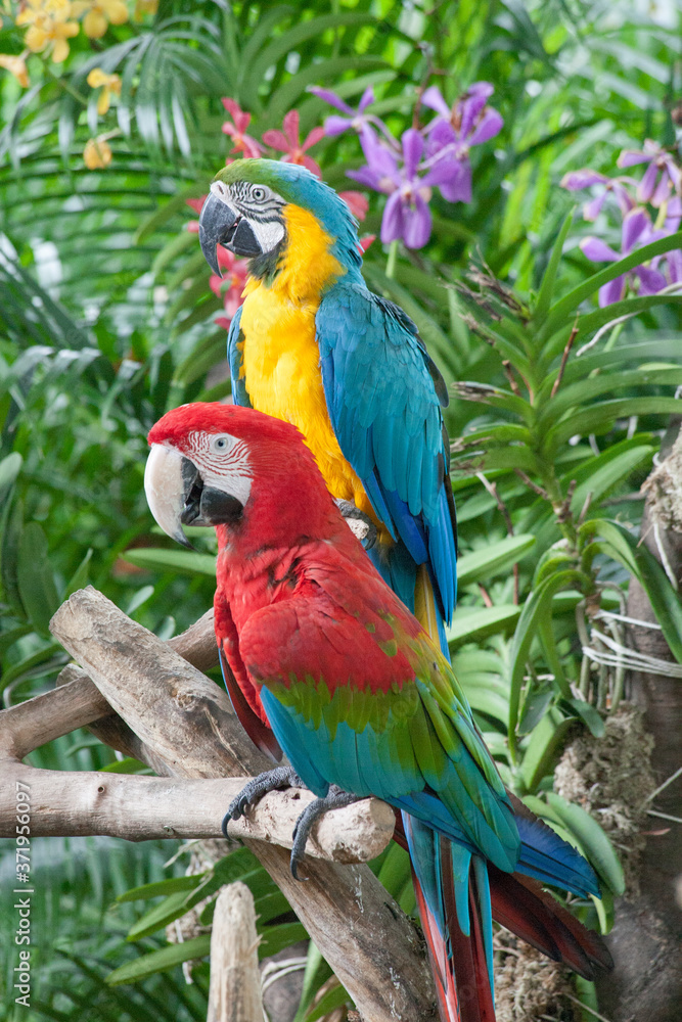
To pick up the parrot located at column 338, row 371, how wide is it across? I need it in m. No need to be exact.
Roughly 0.2 m.
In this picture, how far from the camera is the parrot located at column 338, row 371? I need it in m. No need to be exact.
Roughly 1.2 m.
